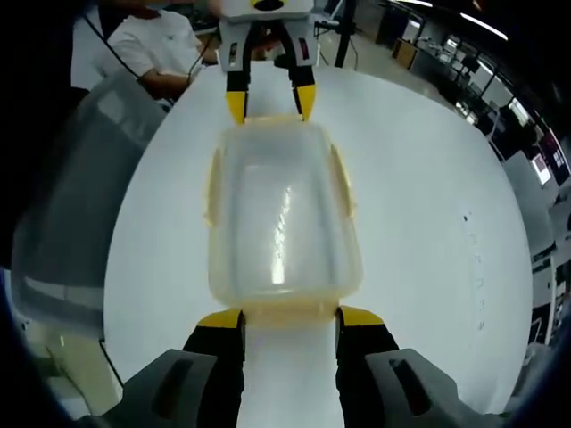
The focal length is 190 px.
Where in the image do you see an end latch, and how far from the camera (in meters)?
(287,314), 0.117 meters

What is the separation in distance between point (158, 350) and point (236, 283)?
0.471ft

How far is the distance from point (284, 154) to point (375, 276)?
0.623 feet

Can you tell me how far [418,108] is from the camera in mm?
383

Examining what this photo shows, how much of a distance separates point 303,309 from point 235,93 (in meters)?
0.21

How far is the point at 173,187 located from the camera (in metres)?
0.22

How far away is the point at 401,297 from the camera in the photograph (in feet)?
0.61

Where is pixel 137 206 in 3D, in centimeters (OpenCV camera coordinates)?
(-21.5, -1.8, 20.7)

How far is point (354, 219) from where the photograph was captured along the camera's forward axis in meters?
0.22

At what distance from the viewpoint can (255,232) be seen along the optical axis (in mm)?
191

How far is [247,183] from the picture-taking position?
21.8cm

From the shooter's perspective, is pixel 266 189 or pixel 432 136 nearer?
pixel 266 189

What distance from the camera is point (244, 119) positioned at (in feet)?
0.61

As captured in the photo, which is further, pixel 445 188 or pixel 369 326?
pixel 445 188

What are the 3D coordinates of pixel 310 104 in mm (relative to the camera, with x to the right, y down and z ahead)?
(24, -125, 179)

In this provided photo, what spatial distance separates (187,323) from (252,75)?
50.7 centimetres

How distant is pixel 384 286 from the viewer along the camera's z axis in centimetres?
19.0
